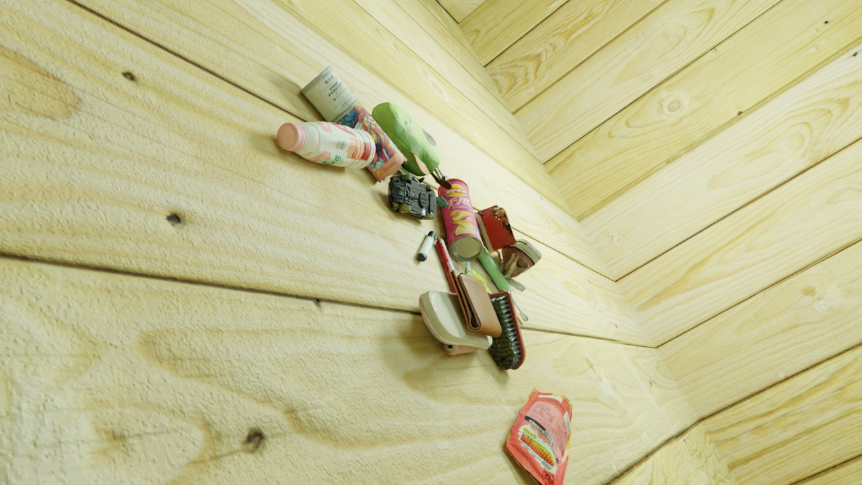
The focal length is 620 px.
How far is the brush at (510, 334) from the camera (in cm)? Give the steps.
Opposite edges: (496, 292), (511, 369)
Real span across the line of sight ≈ 14.4 cm
Apparent span = √((511 - 496)² + (369 - 292)²) = 78 px
Depth = focal length · real span / apparent span = 620 · 14.4 / 78 = 114.5 cm
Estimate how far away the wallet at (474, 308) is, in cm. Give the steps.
Opposite edges: (452, 271), (499, 336)
Real span across the line of sight ≈ 12.8 cm
Apparent span = √((499 - 452)² + (336 - 271)²) = 80 px
Depth = focal length · real span / apparent span = 620 · 12.8 / 80 = 99.2 cm
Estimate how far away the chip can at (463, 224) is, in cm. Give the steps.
Opposite edges: (449, 179), (470, 261)
Real span across the line of sight ≈ 17.9 cm
Apparent span = √((470 - 449)² + (261 - 179)²) = 85 px
Depth = focal length · real span / apparent span = 620 · 17.9 / 85 = 130.6 cm
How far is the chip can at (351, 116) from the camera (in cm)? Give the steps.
Opposite edges: (315, 77), (396, 172)
Real span across the line of sight ≈ 22.5 cm
Apparent span = √((396 - 315)² + (172 - 77)²) = 125 px
Depth = focal length · real span / apparent span = 620 · 22.5 / 125 = 111.6 cm
